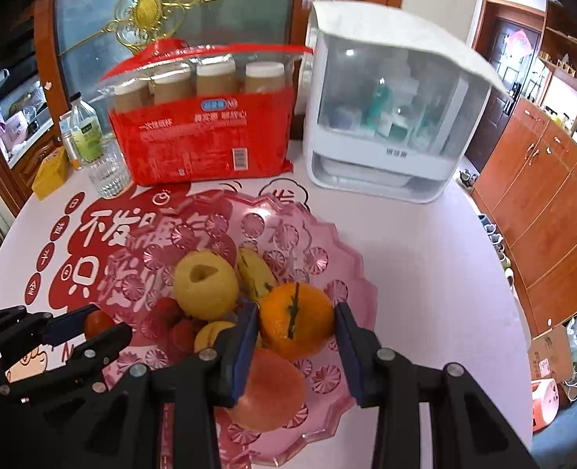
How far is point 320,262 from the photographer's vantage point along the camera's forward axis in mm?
246

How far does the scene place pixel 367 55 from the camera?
0.717 ft

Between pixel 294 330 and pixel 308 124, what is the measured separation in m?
0.300

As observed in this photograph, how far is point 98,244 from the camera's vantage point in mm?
291

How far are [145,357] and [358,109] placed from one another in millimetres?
378

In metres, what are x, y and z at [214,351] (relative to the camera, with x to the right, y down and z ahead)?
(-0.027, 0.042, 0.076)

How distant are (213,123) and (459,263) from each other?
426mm

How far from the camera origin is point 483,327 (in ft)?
0.783

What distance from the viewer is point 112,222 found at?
0.320 metres

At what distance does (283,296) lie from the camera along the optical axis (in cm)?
10.6

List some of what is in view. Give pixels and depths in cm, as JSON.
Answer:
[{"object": "red apple", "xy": [269, 388], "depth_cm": 13.2}, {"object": "bowl", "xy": [333, 243], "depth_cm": 24.0}, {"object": "orange", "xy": [296, 322], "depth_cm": 9.7}]

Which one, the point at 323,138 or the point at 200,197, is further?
the point at 323,138

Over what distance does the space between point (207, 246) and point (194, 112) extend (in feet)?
0.600

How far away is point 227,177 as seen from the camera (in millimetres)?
379

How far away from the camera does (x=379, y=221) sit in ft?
1.148

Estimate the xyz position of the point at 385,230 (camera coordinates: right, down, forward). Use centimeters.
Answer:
(14.5, -0.7, 33.9)

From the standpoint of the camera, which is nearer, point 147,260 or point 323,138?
point 147,260

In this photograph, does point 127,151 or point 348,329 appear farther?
point 127,151
